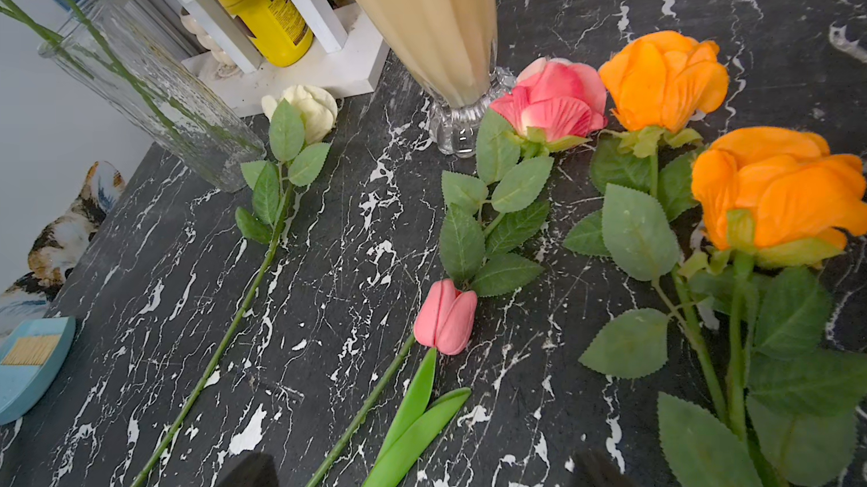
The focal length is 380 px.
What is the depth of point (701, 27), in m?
0.300
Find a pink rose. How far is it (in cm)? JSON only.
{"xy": [551, 98], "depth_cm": 27.1}
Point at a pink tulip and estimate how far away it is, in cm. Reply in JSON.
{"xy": [444, 316], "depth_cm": 24.7}
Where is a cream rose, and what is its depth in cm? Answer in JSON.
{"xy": [307, 110], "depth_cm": 41.5}
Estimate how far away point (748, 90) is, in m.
0.264
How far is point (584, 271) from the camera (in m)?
0.258
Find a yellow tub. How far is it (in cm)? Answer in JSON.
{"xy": [263, 17], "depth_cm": 46.4}
